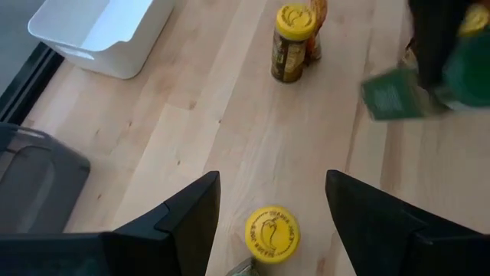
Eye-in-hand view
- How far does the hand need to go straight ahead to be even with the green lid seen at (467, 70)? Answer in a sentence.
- Counting only the direction the gripper points, the green lid seen at (467, 70) is ahead of the jaw tips by 5 cm.
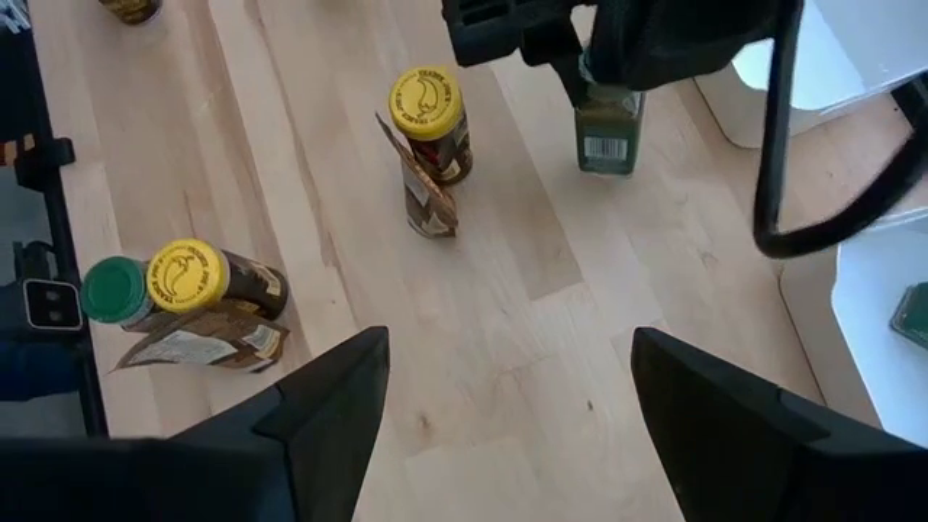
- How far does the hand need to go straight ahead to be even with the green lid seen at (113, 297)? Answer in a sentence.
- Counting only the direction the gripper points, the green lid seen at (113, 297) is ahead of the jaw tips by 18 cm.
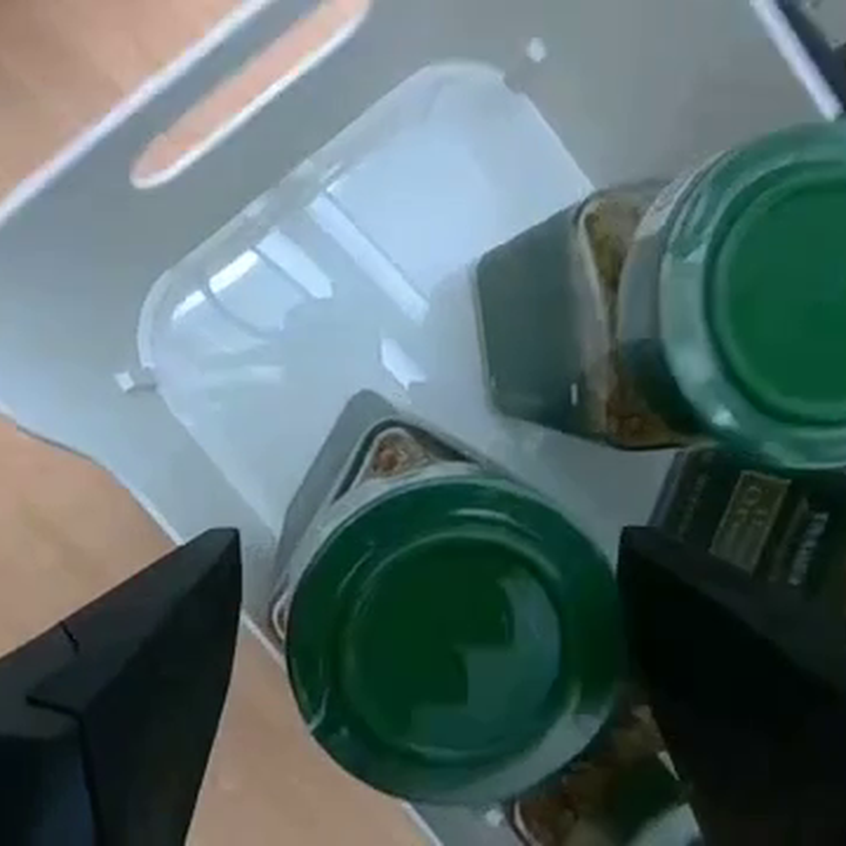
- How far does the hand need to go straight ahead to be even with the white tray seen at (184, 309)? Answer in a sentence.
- Counting only the direction the gripper points, the white tray seen at (184, 309) is ahead of the jaw tips by 10 cm.
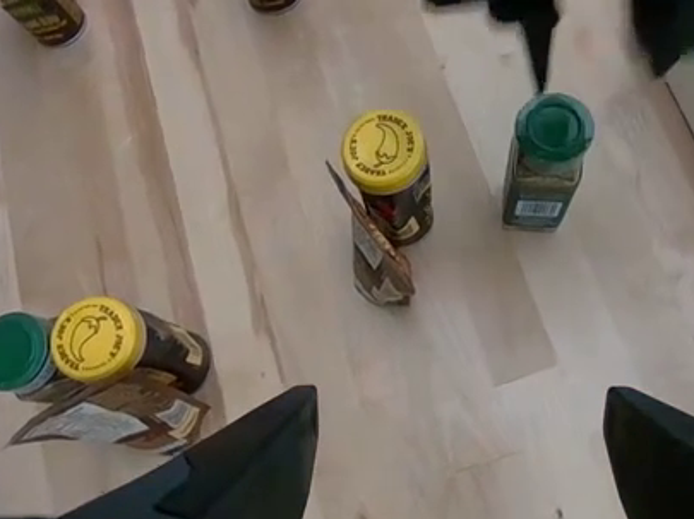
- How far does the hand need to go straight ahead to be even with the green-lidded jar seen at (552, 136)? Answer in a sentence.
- Counting only the direction the gripper points, the green-lidded jar seen at (552, 136) is ahead of the jaw tips by 23 cm.
